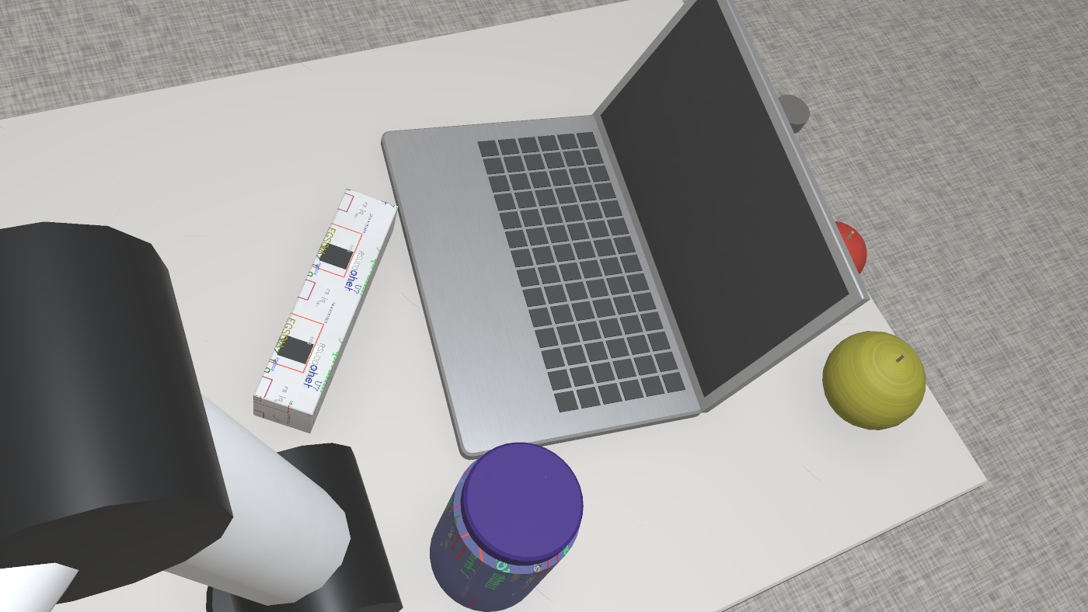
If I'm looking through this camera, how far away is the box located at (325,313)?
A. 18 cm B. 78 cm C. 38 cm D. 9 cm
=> B
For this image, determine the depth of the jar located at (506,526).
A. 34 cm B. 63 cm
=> B
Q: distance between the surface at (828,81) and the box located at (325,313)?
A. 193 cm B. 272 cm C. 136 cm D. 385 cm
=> A
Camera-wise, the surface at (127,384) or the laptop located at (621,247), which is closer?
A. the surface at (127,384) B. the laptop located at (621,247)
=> A
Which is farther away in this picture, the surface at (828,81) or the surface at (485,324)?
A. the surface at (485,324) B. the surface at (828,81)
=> B
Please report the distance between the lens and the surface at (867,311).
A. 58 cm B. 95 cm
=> B
